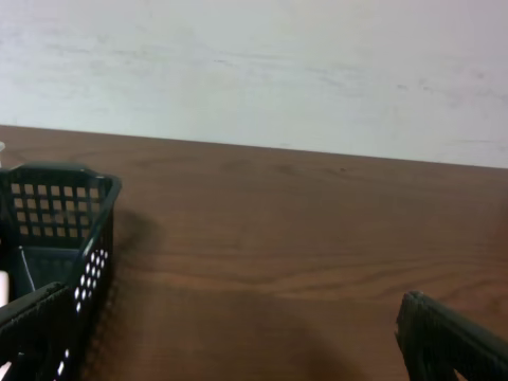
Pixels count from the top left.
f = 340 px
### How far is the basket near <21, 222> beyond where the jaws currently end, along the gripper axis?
Around 8.4 inches forward.

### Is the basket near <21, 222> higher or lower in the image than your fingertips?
The basket near <21, 222> is higher in the image.

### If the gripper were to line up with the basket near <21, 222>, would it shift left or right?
Left, that's it.

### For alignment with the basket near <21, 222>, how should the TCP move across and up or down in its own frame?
Move the gripper 8.1 inches left and 3.8 inches down.

